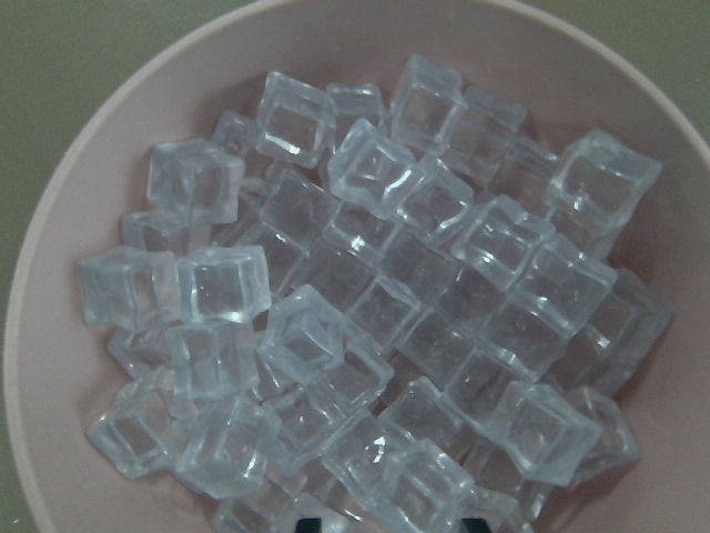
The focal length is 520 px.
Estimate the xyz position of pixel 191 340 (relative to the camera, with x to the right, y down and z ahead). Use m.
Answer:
(-0.050, 0.022, 0.157)

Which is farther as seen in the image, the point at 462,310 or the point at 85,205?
the point at 462,310

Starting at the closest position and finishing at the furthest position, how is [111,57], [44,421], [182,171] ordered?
[44,421]
[182,171]
[111,57]

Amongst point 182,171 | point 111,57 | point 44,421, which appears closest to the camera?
point 44,421

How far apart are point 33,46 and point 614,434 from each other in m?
0.306

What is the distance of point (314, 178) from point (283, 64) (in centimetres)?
3.9

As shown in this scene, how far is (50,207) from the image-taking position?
5.78 inches

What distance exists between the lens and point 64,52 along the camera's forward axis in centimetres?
25.5

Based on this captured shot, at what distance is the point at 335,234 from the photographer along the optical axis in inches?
7.00

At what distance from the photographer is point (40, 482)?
0.130m

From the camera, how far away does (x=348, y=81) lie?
0.606ft

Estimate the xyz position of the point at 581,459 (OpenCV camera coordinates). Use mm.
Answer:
(68, 57, 154)

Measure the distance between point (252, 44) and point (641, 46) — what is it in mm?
201

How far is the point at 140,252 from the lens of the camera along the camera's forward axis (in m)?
0.158

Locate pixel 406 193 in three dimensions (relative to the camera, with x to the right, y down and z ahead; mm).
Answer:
(18, -26, 177)

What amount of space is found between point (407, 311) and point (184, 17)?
0.193m

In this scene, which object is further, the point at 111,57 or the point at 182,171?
the point at 111,57

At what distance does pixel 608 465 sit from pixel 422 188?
0.105m

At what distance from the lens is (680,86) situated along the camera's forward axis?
0.824 feet

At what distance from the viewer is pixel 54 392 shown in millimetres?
144

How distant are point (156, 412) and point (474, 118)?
14.1 cm

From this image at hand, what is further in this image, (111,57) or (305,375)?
(111,57)

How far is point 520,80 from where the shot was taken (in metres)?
0.171
